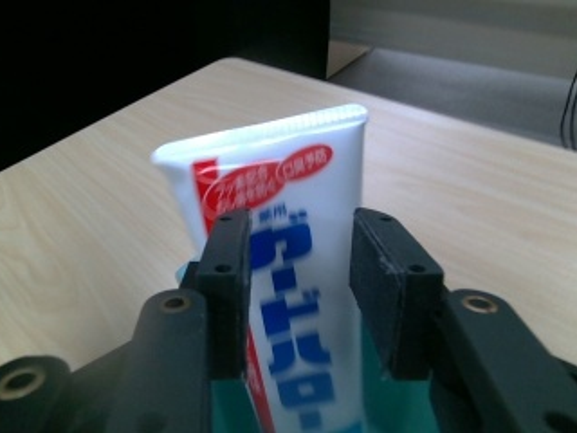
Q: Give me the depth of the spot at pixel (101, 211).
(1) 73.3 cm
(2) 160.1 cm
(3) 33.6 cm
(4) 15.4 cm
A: (3) 33.6 cm
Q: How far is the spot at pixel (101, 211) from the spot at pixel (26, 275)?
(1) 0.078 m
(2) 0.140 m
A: (1) 0.078 m
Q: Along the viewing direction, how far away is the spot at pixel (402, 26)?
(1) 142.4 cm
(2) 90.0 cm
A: (1) 142.4 cm
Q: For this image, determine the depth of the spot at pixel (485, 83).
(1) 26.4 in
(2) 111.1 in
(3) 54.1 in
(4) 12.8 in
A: (3) 54.1 in
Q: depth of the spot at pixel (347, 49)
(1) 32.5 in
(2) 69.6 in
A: (2) 69.6 in
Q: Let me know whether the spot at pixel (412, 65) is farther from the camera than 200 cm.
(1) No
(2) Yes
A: (1) No
